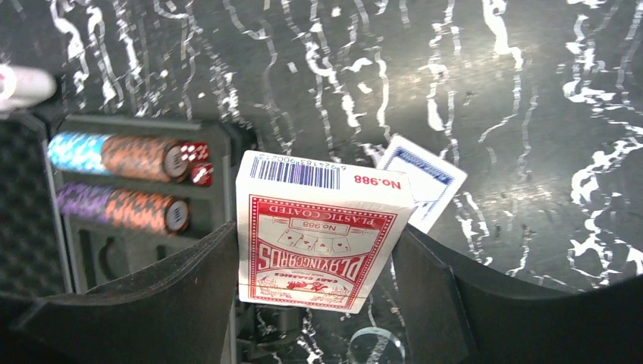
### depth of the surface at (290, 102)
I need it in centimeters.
30.8 cm

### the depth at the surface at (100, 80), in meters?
0.365 m

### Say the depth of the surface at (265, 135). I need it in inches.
12.7 in

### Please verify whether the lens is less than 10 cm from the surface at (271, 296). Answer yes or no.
No

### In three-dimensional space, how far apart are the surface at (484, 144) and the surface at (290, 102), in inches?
6.8 in

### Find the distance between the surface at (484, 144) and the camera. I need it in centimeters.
26.8 cm

